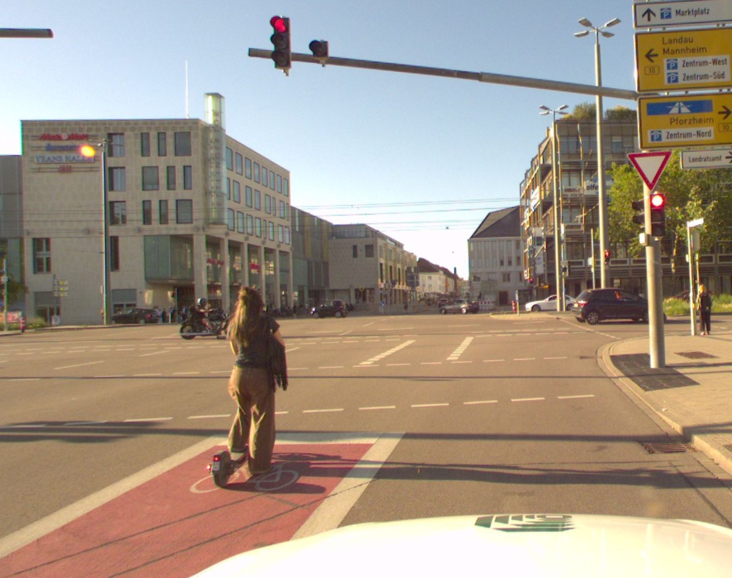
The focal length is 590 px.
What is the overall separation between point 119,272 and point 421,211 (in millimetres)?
42368

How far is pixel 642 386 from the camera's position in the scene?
329 inches

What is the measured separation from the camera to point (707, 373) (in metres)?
8.87

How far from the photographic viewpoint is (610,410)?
271 inches

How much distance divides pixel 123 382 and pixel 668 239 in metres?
62.5

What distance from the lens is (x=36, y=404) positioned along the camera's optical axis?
10061 mm

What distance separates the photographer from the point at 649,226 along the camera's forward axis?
55147mm

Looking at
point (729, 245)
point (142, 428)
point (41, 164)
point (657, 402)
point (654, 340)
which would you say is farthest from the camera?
point (41, 164)

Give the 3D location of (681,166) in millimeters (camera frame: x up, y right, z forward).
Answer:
(2266, 5829, 9946)

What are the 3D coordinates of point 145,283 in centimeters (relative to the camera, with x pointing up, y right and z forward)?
(49, -2144, 6935)

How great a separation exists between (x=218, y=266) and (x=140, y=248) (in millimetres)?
11489

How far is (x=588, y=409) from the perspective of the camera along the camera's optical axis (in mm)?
7018

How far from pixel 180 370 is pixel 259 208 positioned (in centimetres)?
7064

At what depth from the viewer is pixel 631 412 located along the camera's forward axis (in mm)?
6759

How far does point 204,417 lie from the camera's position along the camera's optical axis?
8.32m

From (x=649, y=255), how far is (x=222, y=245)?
48248 mm

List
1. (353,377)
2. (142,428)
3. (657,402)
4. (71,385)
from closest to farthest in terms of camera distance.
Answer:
(657,402) < (142,428) < (353,377) < (71,385)

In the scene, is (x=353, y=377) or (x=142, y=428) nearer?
(x=142, y=428)

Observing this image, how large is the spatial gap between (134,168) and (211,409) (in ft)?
214

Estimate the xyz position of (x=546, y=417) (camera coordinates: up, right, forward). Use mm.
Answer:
(-1540, 2188, 6848)

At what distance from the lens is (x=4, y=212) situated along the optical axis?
235ft

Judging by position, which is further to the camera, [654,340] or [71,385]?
[654,340]
